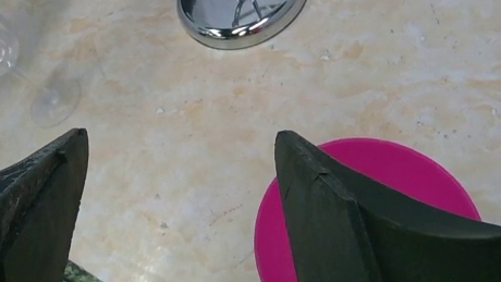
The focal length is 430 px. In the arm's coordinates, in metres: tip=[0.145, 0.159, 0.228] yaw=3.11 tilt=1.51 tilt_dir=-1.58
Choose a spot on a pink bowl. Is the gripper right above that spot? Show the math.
Pink bowl: at (394, 166)
Going straight down, the gripper lands at: (298, 271)
Error right in the picture ≈ 0.070 m
Error up in the picture ≈ 0.002 m
Picture right, in the arm's axes = (cos(yaw), sin(yaw)) = (cos(3.11), sin(3.11)) = (-1.000, 0.032)
Picture up, in the arm's axes = (-sin(yaw), cos(yaw)) = (-0.032, -1.000)
Move = error right * picture right + error up * picture up = 0.070 * (-1.000, 0.032) + 0.002 * (-0.032, -1.000) = (-0.070, 0.000) m
Goal = tip + move = (0.145, 0.159) + (-0.070, 0.000) = (0.075, 0.159) m
Distance to move = sqrt((-0.070)^2 + 0.000^2) = 0.070 m
Lined up (within 0.02 m)? 0.070 >= 0.02, so no
